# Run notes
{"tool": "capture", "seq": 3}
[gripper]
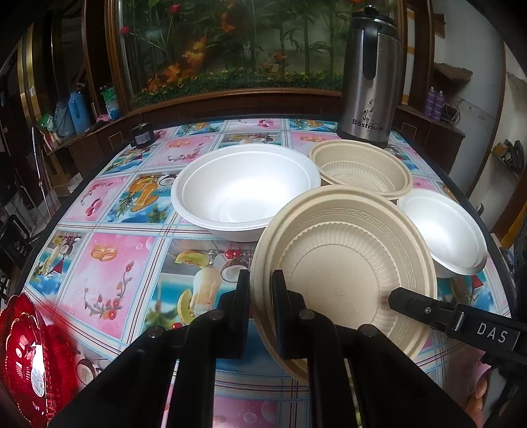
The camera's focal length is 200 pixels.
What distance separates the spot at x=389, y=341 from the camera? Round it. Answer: roughly 6 centimeters
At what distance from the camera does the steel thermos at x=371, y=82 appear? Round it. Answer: roughly 27 centimeters
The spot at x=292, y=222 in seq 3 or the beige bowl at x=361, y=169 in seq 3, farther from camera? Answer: the beige bowl at x=361, y=169 in seq 3
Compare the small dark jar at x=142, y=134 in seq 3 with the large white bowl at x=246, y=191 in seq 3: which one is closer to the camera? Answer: the large white bowl
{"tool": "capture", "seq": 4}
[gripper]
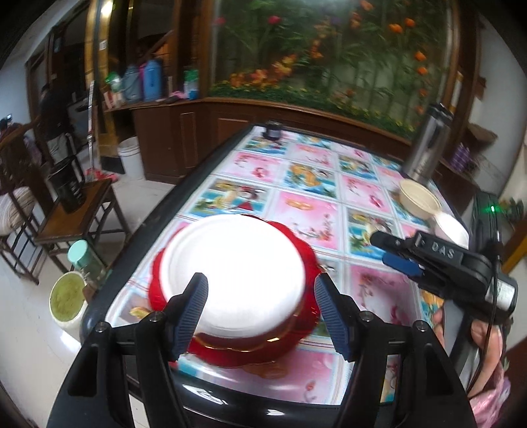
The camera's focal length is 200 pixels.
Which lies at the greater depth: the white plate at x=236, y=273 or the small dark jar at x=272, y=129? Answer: the small dark jar
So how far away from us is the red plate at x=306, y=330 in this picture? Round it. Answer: roughly 18 centimeters
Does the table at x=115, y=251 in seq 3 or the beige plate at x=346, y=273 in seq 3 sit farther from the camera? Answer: the table
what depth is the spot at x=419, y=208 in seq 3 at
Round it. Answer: roughly 19 centimeters
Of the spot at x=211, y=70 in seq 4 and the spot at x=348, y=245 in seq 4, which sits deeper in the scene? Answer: the spot at x=211, y=70 in seq 4
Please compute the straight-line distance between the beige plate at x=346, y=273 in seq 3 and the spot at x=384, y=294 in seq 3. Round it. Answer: roughly 4 centimeters
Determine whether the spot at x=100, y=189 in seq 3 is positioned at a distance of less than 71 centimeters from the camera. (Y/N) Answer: Y
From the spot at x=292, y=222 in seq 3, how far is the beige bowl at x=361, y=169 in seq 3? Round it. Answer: roughly 22 centimeters
